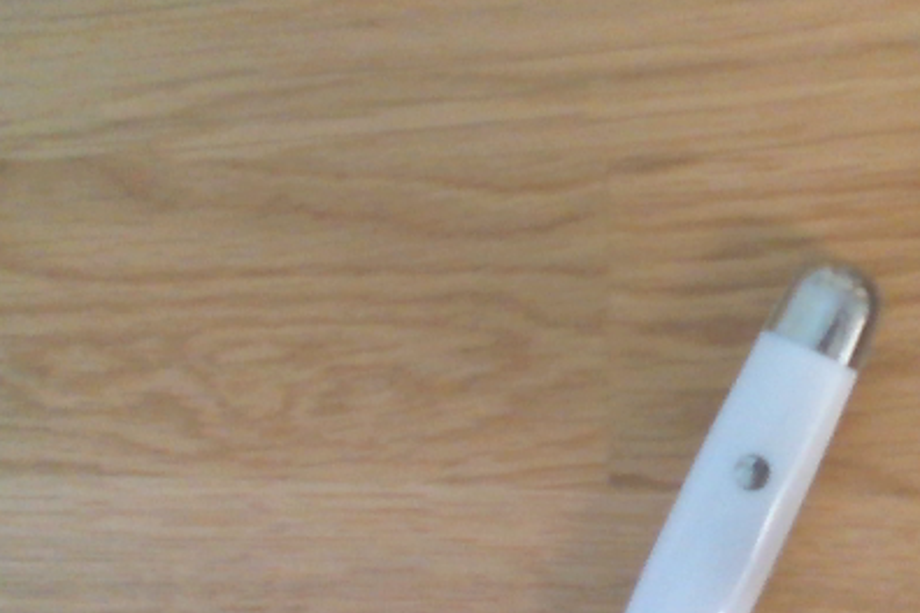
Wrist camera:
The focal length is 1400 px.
What depth does the camera see the white handle at (x=709, y=574) at in millimeters?
191 millimeters

Teleop here, how wide is the metal butt at (x=830, y=312) so I can set the jaws in millimeters?
12 millimeters

